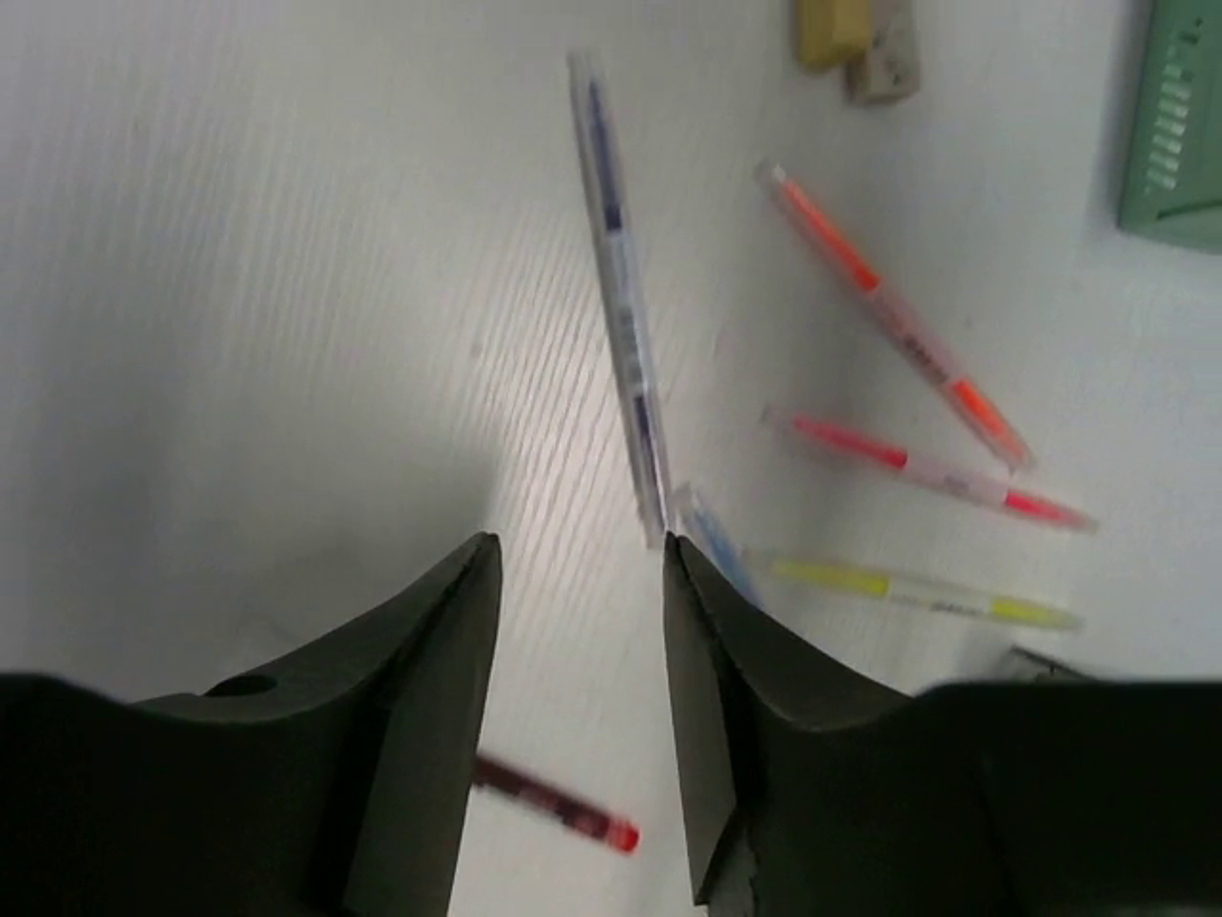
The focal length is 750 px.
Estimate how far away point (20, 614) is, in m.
0.195
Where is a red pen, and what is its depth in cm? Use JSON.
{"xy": [575, 812], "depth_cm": 24.5}
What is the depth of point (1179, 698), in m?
0.034
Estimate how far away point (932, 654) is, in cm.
28.5
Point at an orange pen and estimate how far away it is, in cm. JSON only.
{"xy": [888, 306], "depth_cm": 25.7}
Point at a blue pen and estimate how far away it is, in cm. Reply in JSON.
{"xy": [596, 138], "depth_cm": 22.5}
